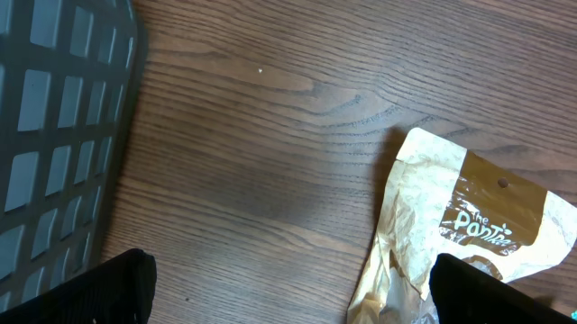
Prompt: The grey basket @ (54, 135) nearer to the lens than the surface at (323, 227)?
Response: Yes

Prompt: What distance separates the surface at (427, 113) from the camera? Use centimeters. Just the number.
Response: 24.0

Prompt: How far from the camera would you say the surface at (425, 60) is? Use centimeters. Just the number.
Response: 23.3

